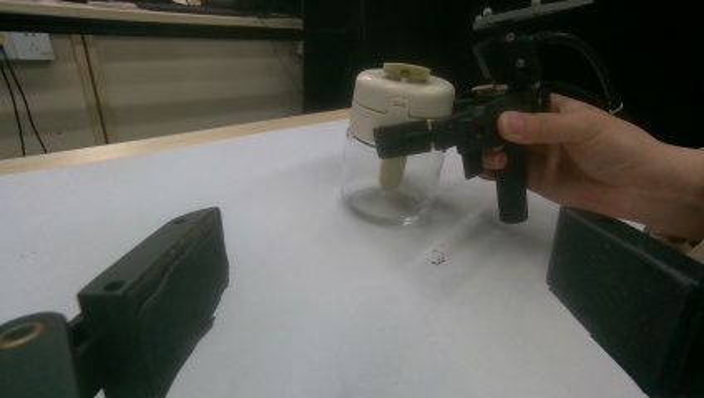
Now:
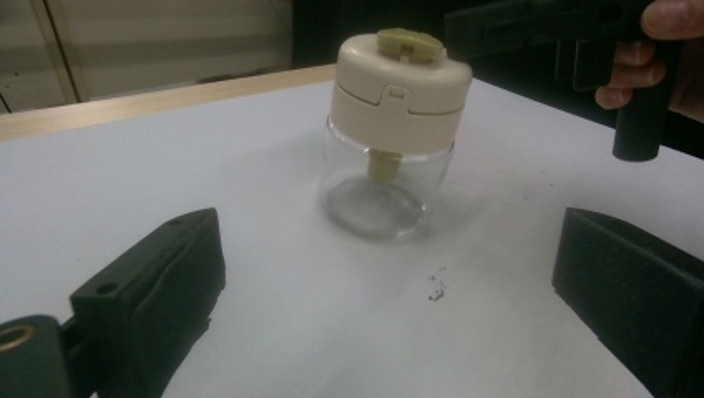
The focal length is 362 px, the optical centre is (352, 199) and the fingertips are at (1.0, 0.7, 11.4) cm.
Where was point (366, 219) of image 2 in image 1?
[379, 210]
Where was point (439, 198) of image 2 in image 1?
[438, 199]
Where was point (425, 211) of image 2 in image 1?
[427, 203]
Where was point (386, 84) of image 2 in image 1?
[392, 97]
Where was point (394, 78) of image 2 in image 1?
[397, 93]
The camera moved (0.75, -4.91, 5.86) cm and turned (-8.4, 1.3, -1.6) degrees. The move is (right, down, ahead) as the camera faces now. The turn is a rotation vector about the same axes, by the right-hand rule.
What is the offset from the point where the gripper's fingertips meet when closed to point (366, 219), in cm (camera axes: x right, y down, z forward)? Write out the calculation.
In image 1: (379, 210)
Lens distortion: small
Corrected for the turn = (379, 210) rotated by (8.4, -1.3, 1.6) degrees = (371, 157)
Disparity in y = 157 − 219 = -62 px
Pixels from centre = 157 − 199 = -42 px
Depth = (focal length × move down − pixels from centre × move ahead) ÷ disparity = (362 × (-4.91) − (-42) × 5.86) ÷ (-62) = (-1777.42 − (-246.12)) ÷ (-62) = -1531.3 ÷ (-62) = 24.7 cm
Right of the camera = (x − centre x) × depth ÷ focal length = (366 − 352) × 24.7 ÷ 362 = 1.0 cm
Down from the camera = (y − centre y) × depth ÷ focal length = (219 − 199) × 24.7 ÷ 362 = 1.4 cm
From the fingertips = (right, down, depth) − fingertips = (1.0, 1.4, 24.7) − (1.0, 0.7, 11.4) = (0.0, 0.7, 13.3) cm
Would the fingertips close on that exact spot? no
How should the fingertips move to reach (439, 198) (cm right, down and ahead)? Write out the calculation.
In image 1: (438, 199)
Lens distortion: small
Corrected for the turn = (438, 199) rotated by (8.4, -1.3, 1.6) degrees = (431, 148)
Disparity in y = 148 − 198 = -50 px
Pixels from centre = 148 − 199 = -51 px
Depth = (focal length × move down − pixels from centre × move ahead) ÷ disparity = (362 × (-4.91) − (-51) × 5.86) ÷ (-50) = (-1777.42 − (-298.86)) ÷ (-50) = -1478.56 ÷ (-50) = 29.6 cm
Right of the camera = (x − centre x) × depth ÷ focal length = (439 − 352) × 29.6 ÷ 362 = 7.1 cm
Down from the camera = (y − centre y) × depth ÷ focal length = (198 − 199) × 29.6 ÷ 362 = -0.1 cm
From the fingertips = (right, down, depth) − fingertips = (7.1, -0.1, 29.6) − (1.0, 0.7, 11.4) = (6.1, -0.8, 18.2) cm
Would the fingertips close on that exact spot? no
